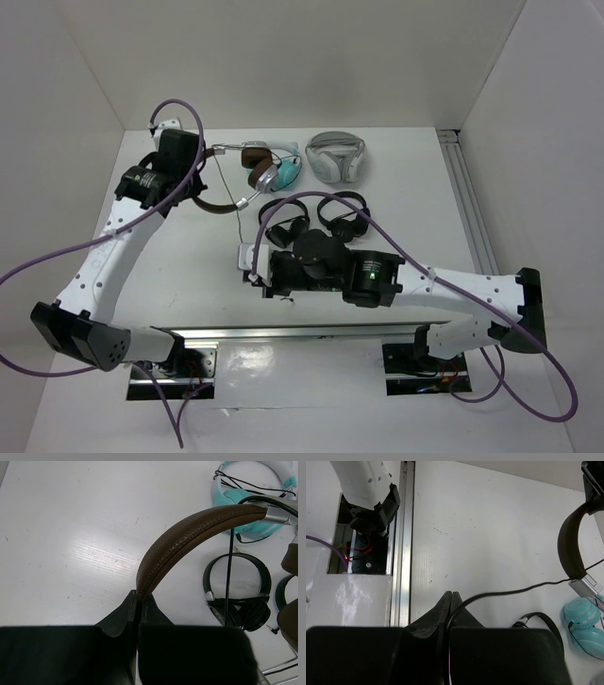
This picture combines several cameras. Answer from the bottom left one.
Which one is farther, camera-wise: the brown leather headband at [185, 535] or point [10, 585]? Point [10, 585]
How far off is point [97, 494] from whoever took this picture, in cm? 40.3 cm
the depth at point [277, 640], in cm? 42.7 cm
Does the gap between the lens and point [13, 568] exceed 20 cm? Yes
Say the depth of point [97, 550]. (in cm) 40.4 cm
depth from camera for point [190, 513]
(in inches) 16.3 in
